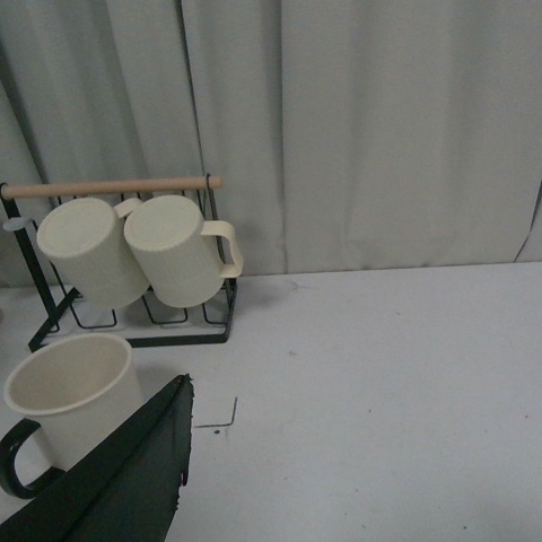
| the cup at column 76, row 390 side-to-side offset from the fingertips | Left: 23.4 cm. |
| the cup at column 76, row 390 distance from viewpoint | 40.9 cm. |
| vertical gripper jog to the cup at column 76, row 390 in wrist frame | Down: 22.5 cm. |
